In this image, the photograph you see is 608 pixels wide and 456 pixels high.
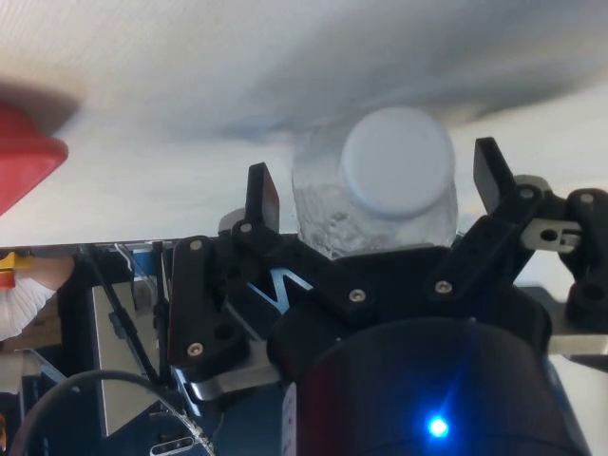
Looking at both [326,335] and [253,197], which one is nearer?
[326,335]

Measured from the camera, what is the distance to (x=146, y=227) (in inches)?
23.49

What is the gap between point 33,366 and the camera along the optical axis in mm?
3430

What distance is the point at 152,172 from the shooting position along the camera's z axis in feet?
0.988

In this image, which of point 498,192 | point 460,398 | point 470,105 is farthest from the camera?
point 470,105

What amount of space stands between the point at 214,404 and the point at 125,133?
0.395 ft

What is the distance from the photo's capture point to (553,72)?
0.644 feet

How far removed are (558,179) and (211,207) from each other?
0.984ft

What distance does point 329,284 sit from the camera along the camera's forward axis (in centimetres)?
14.0

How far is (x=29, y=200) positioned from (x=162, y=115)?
0.660 ft

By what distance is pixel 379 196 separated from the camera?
0.178 meters

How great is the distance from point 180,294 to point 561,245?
10.9 centimetres

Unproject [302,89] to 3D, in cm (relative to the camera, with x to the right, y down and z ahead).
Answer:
(-0.1, -4.8, 18.8)

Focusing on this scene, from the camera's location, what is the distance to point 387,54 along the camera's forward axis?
0.164 meters

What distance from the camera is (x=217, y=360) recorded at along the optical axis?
0.453 feet

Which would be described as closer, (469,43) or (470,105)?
(469,43)

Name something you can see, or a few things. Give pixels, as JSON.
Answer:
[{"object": "tray", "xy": [28, 161]}, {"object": "bottle", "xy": [375, 213]}]

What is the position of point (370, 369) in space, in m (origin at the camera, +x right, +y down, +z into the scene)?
(0.012, 0.025, 0.110)
